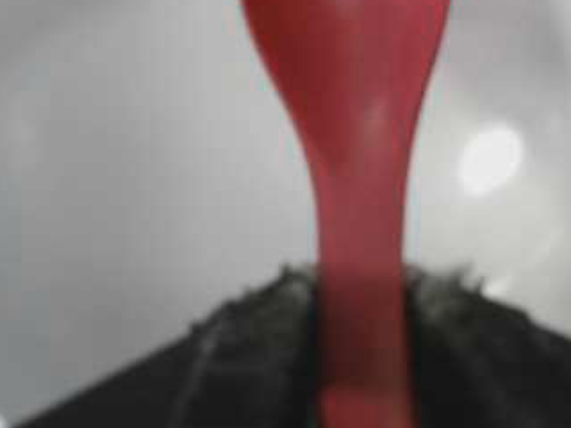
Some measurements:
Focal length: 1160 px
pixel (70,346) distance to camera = 21 cm
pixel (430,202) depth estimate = 22 cm
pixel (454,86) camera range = 22 cm
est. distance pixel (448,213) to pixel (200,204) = 5 cm
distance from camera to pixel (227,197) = 23 cm
